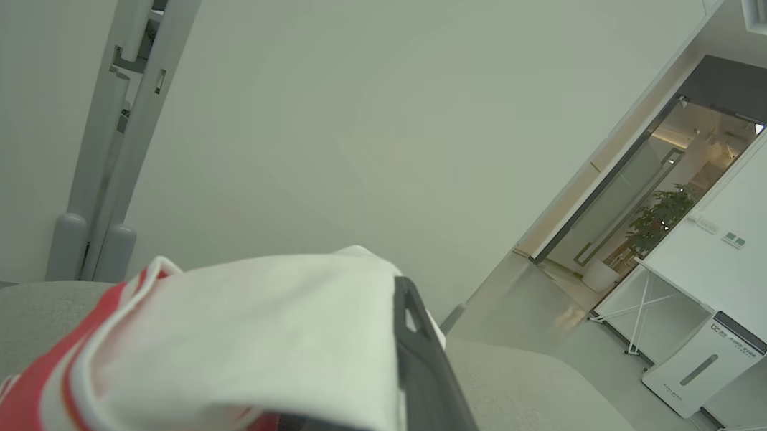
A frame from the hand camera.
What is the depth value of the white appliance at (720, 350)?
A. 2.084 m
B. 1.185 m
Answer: A. 2.084 m
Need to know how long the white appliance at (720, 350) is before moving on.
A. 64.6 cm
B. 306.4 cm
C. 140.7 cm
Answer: A. 64.6 cm
